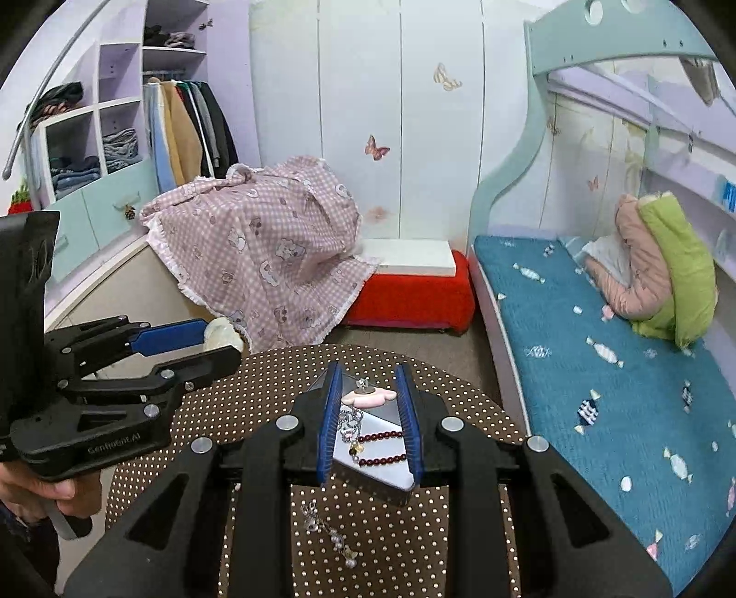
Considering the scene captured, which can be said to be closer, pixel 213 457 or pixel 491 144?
pixel 213 457

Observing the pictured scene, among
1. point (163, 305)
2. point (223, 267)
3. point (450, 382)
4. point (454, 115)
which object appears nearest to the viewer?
point (450, 382)

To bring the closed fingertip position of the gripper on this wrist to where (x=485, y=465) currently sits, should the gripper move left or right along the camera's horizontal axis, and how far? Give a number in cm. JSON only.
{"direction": "right", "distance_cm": 2.9}

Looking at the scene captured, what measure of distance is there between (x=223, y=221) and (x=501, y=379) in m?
0.998

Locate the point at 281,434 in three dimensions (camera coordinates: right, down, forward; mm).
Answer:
(-25, 40, 74)

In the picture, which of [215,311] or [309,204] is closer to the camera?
[215,311]

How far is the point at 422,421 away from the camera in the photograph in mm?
83

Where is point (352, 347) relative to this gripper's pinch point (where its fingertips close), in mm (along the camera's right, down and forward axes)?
(-25, 38, 303)

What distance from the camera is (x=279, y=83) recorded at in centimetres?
107.4

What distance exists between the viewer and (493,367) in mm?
1244

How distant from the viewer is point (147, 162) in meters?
0.781

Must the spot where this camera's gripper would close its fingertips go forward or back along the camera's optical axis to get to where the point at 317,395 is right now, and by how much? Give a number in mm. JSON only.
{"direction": "back", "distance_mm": 33}

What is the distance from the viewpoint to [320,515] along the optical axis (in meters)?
0.227

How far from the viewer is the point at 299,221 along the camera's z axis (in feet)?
3.199

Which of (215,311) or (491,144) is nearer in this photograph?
(215,311)

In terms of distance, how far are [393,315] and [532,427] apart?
2.925ft

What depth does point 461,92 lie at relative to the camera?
1022 millimetres

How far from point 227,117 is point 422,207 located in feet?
3.787

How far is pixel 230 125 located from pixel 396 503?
1.615 metres

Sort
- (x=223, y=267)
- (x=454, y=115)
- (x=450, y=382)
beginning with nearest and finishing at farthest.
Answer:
(x=450, y=382)
(x=223, y=267)
(x=454, y=115)

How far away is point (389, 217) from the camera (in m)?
1.464

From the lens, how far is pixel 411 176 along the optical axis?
1319 mm

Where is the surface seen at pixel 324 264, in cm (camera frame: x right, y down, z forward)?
(-19.0, -15.4, 124.5)

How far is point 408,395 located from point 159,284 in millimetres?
1117

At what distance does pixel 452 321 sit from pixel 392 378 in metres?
1.051

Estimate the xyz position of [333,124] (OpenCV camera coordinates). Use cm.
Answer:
(-17.0, -86.1, 120.2)

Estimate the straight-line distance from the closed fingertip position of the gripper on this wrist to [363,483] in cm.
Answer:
17.3
